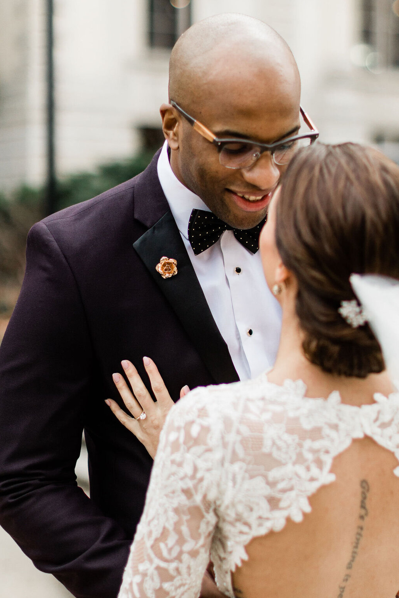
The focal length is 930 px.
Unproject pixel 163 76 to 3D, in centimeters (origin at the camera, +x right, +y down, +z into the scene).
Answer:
(-82, -510, 2121)

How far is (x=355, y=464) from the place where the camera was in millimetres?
1395

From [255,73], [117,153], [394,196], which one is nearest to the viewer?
[394,196]

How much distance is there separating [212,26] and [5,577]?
3.97m

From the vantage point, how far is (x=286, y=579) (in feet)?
4.62

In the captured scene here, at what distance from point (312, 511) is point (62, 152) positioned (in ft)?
65.1

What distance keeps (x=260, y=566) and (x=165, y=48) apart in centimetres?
2186

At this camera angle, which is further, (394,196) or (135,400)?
(135,400)

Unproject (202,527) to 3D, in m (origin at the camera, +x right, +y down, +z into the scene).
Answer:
(0.01, 0.34, 1.38)

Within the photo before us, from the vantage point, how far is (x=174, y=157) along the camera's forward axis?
1.93 meters

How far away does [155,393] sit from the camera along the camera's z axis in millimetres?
1712

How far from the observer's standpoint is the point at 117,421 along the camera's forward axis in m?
1.80

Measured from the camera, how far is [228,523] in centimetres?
139

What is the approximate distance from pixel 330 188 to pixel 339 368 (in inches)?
10.6

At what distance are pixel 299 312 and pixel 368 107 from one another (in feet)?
76.7

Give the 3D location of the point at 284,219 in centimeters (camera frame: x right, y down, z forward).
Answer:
(13, -12, 137)

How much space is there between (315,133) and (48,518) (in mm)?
890

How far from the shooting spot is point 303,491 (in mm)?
1364

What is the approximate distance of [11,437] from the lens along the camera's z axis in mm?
1706

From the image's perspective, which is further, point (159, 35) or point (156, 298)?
point (159, 35)

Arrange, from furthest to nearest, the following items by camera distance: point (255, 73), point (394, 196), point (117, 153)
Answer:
point (117, 153) > point (255, 73) > point (394, 196)

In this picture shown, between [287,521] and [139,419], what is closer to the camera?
[287,521]

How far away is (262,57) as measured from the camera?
171cm
